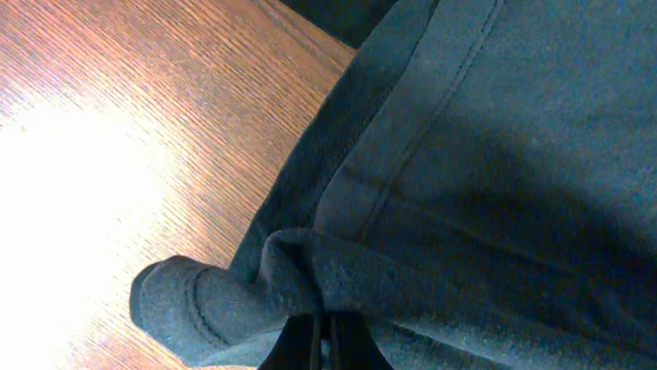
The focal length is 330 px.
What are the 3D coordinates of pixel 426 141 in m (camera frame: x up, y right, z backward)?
(0.021, 0.045, -0.155)

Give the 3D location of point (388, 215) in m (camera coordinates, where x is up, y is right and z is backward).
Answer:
(-0.014, 0.028, -0.159)

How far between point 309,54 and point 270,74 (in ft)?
0.068

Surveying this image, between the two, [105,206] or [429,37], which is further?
[105,206]

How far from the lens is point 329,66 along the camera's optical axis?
0.516 ft

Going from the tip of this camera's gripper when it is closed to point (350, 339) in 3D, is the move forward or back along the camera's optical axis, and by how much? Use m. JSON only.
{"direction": "back", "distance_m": 0.032}

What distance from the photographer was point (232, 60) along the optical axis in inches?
6.27

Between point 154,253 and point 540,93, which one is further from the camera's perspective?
point 154,253

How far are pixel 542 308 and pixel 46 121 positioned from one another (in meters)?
0.262

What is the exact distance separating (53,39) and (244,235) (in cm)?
13.5

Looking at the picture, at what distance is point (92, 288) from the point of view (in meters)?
0.179

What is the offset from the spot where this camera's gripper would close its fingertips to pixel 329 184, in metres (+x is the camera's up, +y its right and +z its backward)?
(0.034, 0.001, -0.064)

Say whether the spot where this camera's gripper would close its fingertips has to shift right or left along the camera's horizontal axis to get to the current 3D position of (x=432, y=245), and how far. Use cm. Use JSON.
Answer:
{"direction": "right", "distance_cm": 5.0}

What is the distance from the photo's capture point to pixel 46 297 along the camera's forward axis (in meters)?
0.181

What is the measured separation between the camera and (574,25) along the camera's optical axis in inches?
5.59

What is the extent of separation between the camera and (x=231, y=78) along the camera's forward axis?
0.160m

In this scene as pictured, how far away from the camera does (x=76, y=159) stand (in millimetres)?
170

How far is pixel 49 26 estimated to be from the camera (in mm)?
162

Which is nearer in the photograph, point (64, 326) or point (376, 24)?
point (376, 24)

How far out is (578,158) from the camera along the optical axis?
15.1cm

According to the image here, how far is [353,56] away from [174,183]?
0.357ft

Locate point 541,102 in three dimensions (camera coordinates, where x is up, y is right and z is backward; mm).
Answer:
(37, 95, -148)

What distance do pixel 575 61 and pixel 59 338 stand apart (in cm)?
29.7

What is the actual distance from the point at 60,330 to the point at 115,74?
144 millimetres

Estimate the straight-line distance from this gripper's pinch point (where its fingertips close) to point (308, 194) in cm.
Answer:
7.2
